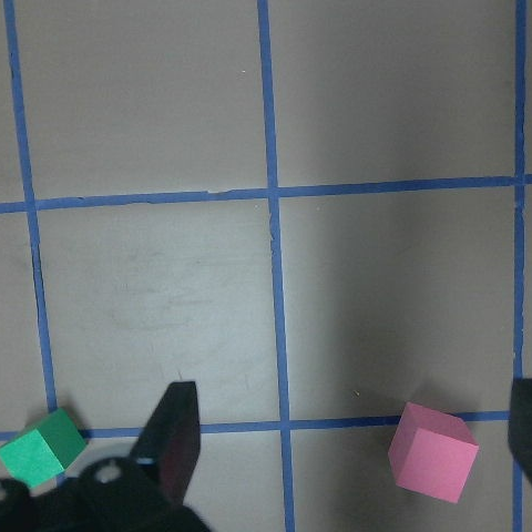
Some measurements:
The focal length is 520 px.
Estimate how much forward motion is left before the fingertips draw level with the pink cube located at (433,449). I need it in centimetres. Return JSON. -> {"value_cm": 27.9}
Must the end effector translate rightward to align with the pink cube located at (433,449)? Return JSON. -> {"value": true}
